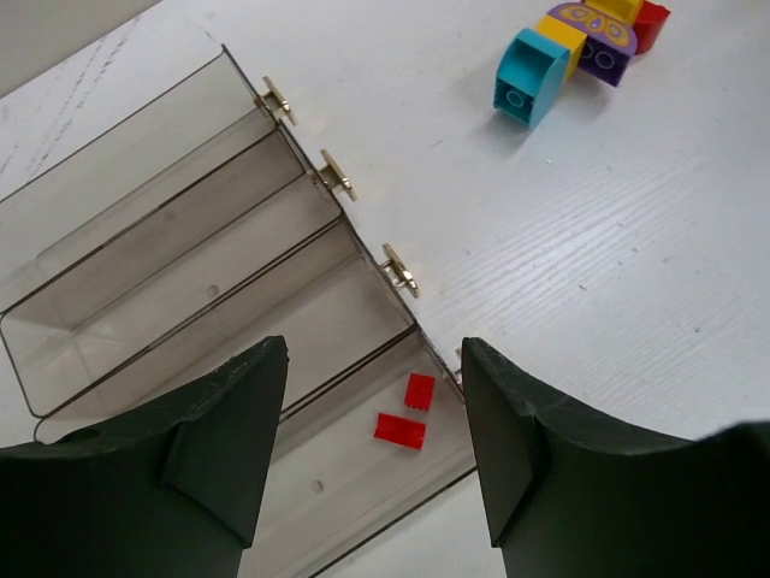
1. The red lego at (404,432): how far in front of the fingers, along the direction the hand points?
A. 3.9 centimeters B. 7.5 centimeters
A
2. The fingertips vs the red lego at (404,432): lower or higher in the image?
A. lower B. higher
B
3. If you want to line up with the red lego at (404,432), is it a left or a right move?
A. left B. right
B
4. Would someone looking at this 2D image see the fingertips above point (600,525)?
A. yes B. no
A
